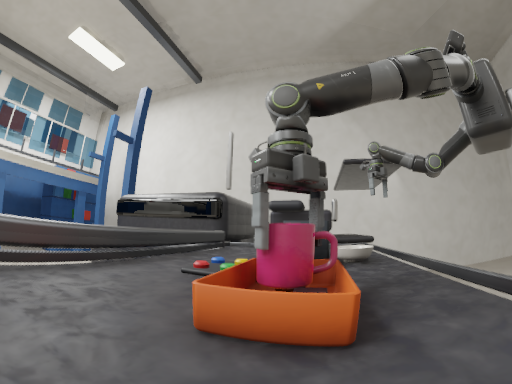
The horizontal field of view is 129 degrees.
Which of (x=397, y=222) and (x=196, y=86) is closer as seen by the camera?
(x=397, y=222)

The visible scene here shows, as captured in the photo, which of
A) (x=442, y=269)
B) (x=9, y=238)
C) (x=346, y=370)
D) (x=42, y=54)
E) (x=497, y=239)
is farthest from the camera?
(x=42, y=54)

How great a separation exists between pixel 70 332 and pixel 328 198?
4.855 metres

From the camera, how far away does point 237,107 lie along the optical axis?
5.640 metres

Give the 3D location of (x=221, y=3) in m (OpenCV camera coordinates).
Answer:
(-0.694, -3.794, 3.452)

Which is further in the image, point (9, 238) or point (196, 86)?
point (196, 86)

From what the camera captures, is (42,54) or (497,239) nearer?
(497,239)

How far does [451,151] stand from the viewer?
70.7 centimetres

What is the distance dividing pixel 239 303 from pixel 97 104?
957.8cm

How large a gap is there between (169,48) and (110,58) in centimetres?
187.9

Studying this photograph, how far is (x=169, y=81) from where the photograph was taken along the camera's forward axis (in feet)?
19.962

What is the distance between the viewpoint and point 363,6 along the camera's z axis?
3190mm

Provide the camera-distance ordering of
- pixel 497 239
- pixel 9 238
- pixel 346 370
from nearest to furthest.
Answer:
1. pixel 346 370
2. pixel 9 238
3. pixel 497 239

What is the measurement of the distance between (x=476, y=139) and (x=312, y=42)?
532.2 cm

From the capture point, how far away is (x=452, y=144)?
70.5cm

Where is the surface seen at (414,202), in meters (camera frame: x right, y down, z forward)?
(3.443, 0.228, 4.122)

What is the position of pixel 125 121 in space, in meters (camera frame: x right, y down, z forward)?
(-4.579, -2.474, 6.835)

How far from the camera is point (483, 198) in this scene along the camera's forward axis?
355.4cm

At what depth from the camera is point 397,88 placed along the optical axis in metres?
0.288

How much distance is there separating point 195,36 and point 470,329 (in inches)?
232.83

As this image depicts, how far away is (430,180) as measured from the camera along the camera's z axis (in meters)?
4.073

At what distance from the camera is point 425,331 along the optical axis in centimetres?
14.1

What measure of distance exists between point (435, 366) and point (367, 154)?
202.87 inches
